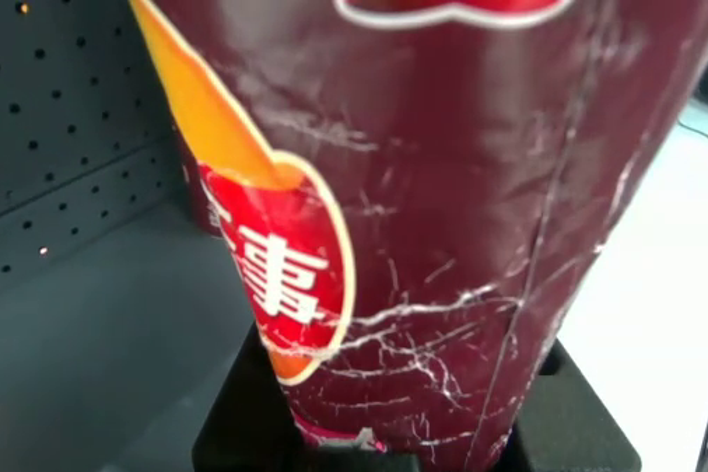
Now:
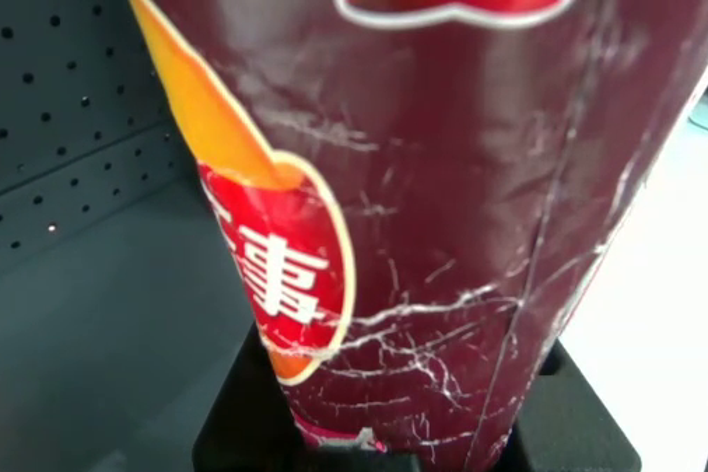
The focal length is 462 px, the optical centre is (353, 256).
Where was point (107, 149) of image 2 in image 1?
[94, 173]
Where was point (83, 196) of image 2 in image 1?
[71, 220]
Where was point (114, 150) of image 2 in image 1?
[101, 174]
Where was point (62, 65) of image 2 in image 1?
[48, 93]
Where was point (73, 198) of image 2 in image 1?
[62, 221]
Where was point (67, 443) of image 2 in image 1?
[58, 462]
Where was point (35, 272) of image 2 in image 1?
[27, 295]
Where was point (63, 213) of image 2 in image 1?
[53, 237]
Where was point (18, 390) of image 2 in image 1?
[10, 411]
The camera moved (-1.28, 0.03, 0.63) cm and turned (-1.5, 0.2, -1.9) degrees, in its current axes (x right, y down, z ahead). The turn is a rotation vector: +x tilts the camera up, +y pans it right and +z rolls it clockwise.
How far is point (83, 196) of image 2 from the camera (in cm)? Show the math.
In image 1: (71, 220)
Lens distortion: small
Corrected for the turn = (71, 220) rotated by (1.5, -0.2, 1.9) degrees = (70, 198)
Parallax in x = 70 − 83 = -13 px
Pixels from centre = 70 − 353 = -283 px
Depth = (focal length × move right − pixels from centre × move ahead) / parallax = (462 × (-1.28) − (-283) × 0.63) / (-13) = (-591.36 − (-178.29)) / (-13) = -413.07 / (-13) = 31.8 cm
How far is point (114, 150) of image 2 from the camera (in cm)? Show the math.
In image 1: (101, 174)
Lens distortion: small
Corrected for the turn = (101, 174) rotated by (1.5, -0.2, 1.9) degrees = (101, 153)
Parallax in x = 101 − 114 = -13 px
Pixels from centre = 101 − 353 = -252 px
Depth = (focal length × move right − pixels from centre × move ahead) / parallax = (462 × (-1.28) − (-252) × 0.63) / (-13) = (-591.36 − (-158.76)) / (-13) = -432.6 / (-13) = 33.3 cm
